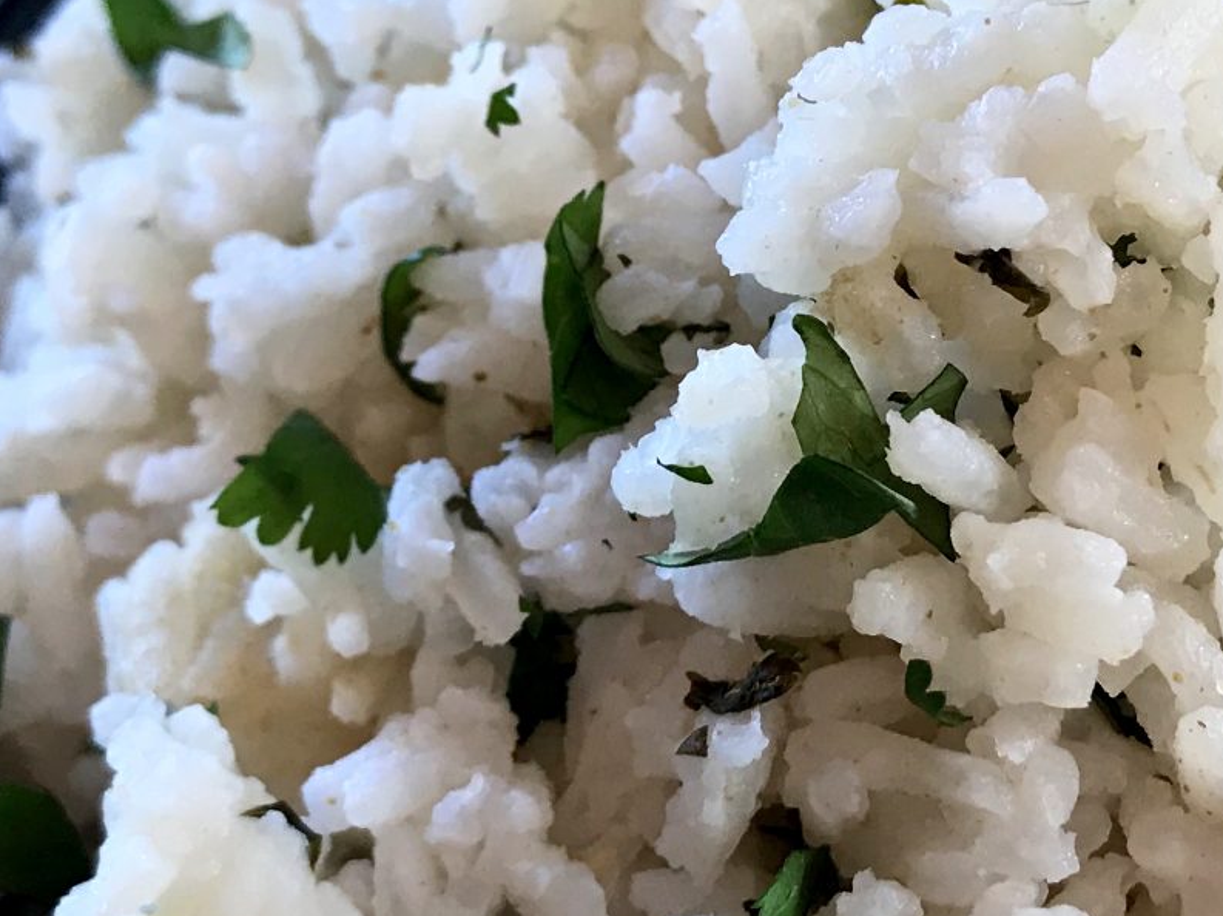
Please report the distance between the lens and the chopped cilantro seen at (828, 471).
Estimated at 19.9 cm.
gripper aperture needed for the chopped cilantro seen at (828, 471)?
The chopped cilantro seen at (828, 471): about 1.0 cm.
